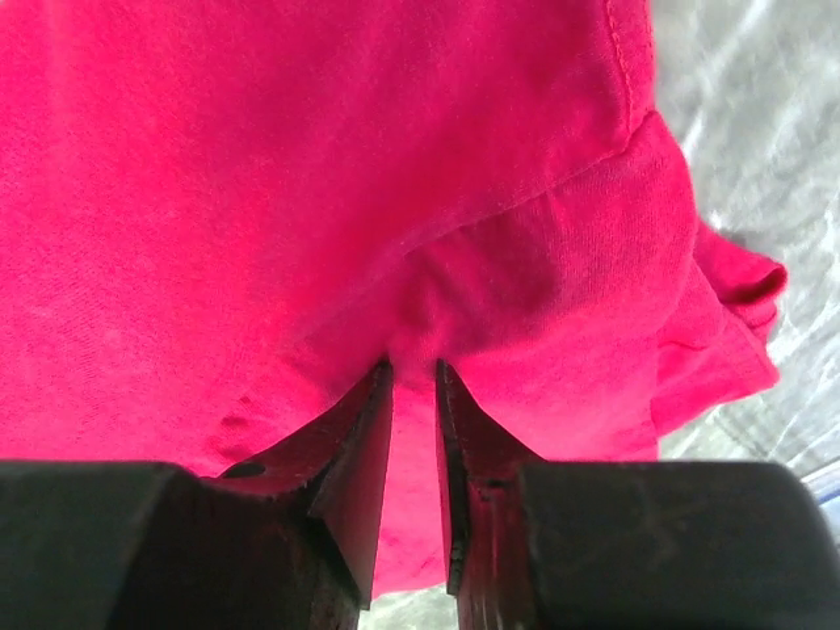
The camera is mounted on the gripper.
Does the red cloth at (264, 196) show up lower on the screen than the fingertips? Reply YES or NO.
NO
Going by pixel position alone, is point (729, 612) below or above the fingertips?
below
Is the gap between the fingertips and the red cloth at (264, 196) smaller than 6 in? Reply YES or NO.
YES
